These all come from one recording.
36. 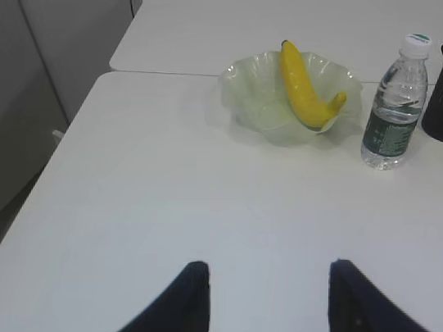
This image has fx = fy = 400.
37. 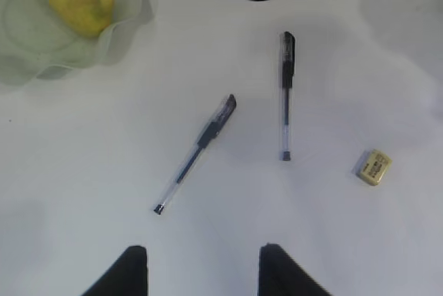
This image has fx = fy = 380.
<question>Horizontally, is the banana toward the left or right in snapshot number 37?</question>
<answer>Left.</answer>
